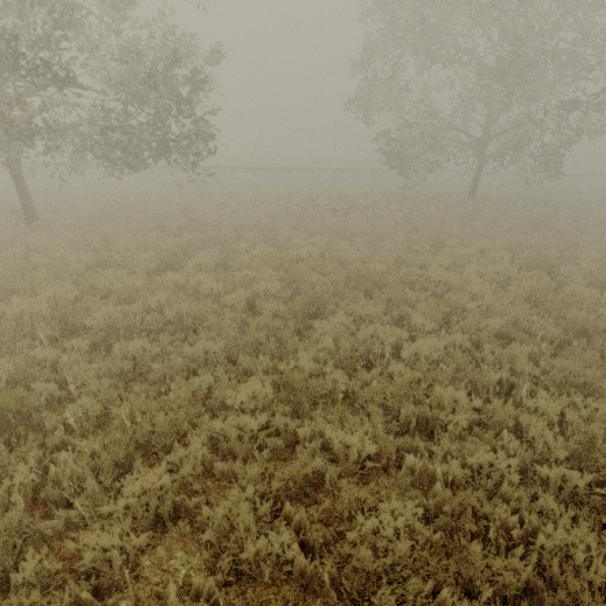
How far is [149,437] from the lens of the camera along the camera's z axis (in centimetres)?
502

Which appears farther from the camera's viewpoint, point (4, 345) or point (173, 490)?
point (4, 345)

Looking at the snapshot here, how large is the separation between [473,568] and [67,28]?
1464cm

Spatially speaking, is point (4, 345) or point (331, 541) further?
point (4, 345)

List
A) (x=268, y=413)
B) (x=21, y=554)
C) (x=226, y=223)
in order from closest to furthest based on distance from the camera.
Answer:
1. (x=21, y=554)
2. (x=268, y=413)
3. (x=226, y=223)

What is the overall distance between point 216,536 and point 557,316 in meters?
8.37

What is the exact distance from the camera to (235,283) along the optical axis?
10.2 metres

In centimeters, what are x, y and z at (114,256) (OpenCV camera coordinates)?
(-497, -118, 1196)

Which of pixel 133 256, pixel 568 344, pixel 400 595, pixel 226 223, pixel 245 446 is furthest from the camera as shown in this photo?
pixel 226 223

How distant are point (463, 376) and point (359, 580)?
3.51 meters

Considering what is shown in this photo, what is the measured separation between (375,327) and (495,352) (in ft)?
6.91

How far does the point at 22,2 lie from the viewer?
37.5 ft

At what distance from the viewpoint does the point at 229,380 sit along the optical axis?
673 cm

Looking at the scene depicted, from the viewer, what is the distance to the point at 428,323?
796cm

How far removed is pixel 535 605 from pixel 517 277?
32.2ft

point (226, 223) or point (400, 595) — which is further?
point (226, 223)

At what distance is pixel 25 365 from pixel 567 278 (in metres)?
12.4

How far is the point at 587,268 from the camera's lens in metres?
12.5

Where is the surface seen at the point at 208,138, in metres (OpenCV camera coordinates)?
(-3.06, -5.33, 15.03)

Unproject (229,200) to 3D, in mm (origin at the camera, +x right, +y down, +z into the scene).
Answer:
(-3458, -4794, 21446)

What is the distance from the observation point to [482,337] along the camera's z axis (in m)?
7.92

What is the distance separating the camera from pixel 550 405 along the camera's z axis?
224 inches
